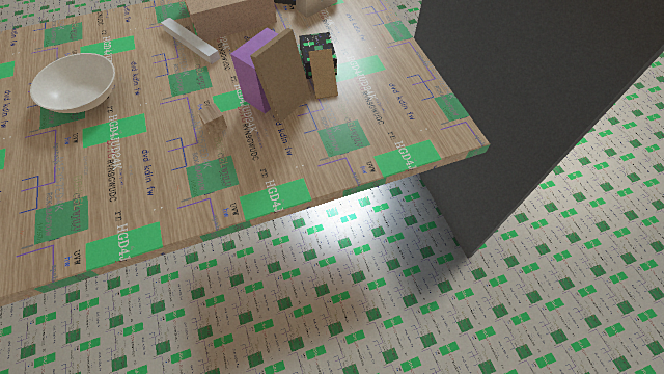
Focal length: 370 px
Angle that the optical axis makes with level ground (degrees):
59°
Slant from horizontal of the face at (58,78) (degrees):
49°
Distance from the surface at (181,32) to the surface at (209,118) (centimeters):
30.0 cm
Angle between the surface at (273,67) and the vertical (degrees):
14°
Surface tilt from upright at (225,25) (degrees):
0°
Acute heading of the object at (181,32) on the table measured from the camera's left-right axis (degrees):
41°
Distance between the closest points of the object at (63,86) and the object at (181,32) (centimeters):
16.2 cm
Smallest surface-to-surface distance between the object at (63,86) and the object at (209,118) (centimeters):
19.3 cm
